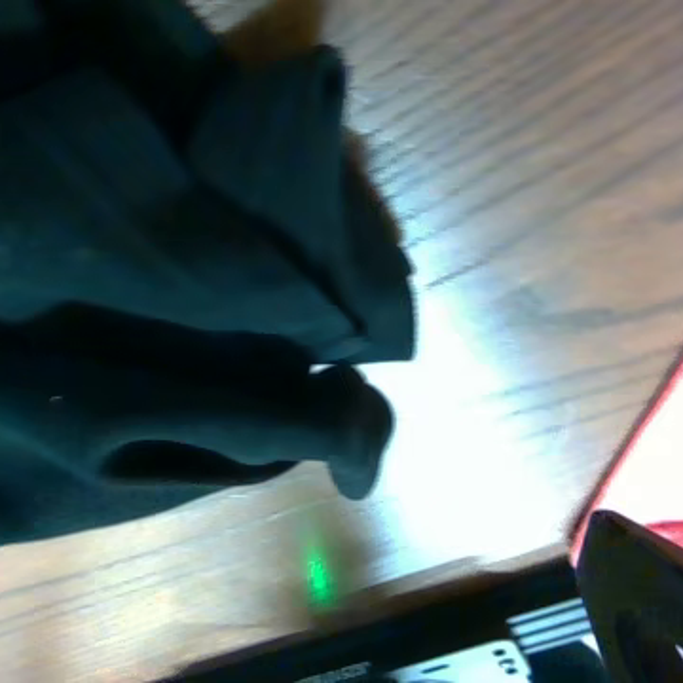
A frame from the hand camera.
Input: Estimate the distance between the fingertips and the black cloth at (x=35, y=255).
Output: 0.082 m
